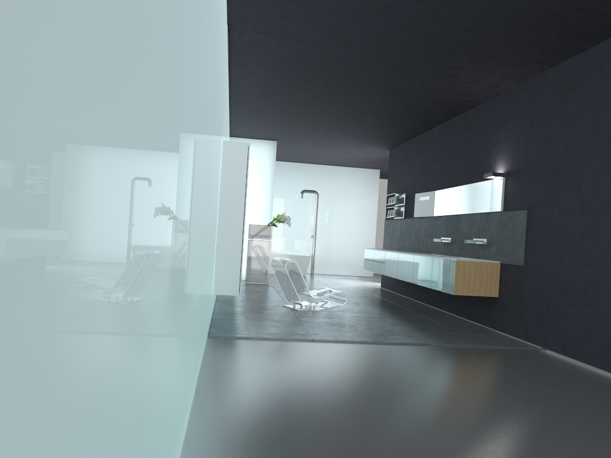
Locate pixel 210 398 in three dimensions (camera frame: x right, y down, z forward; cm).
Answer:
(-73, 122, 408)

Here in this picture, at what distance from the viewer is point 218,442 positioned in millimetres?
3254

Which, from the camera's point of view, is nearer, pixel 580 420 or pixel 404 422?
pixel 404 422

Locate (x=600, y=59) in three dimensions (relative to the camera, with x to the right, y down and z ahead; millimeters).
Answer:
(3479, -2130, 6237)

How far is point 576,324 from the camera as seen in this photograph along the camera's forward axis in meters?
6.37

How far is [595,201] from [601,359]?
1.80m

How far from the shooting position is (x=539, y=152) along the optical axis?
290 inches

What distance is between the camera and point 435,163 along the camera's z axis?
36.6ft

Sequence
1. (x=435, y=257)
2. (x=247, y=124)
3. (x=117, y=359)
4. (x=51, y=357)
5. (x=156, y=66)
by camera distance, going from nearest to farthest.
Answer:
1. (x=51, y=357)
2. (x=117, y=359)
3. (x=156, y=66)
4. (x=435, y=257)
5. (x=247, y=124)

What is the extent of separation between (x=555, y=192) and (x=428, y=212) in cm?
432

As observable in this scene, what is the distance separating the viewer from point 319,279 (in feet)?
52.0

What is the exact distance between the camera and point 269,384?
4.58 metres

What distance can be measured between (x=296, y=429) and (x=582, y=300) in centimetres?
436

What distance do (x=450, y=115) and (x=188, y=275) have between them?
8655 mm

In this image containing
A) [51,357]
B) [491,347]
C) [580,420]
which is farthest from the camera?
[491,347]

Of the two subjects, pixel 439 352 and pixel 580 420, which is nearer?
pixel 580 420

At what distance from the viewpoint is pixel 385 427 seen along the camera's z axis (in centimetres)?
370

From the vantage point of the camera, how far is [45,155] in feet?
1.88

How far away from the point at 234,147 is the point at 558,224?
4.49m

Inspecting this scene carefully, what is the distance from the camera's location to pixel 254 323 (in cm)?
749

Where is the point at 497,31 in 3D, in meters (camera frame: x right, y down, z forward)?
(2.23, -2.42, 6.13)

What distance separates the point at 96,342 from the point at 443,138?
10.7 meters

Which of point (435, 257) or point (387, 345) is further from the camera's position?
point (435, 257)
